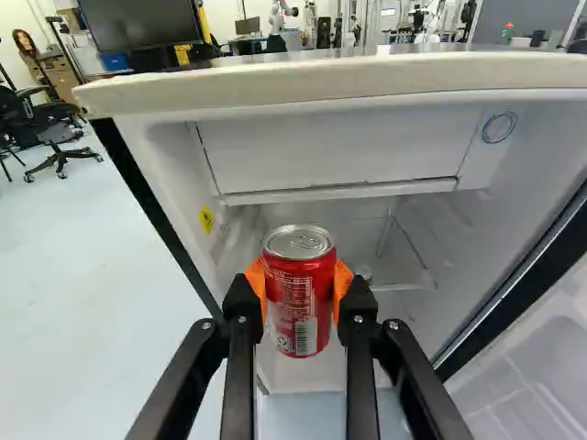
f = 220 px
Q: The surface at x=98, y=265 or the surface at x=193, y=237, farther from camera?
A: surface at x=98, y=265
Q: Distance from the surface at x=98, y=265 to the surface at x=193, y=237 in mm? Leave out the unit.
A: 1247
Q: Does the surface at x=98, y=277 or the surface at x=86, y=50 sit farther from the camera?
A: surface at x=86, y=50
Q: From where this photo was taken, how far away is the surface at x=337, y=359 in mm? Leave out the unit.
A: 584
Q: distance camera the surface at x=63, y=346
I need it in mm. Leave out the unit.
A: 772
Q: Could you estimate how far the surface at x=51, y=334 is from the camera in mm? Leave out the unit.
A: 811
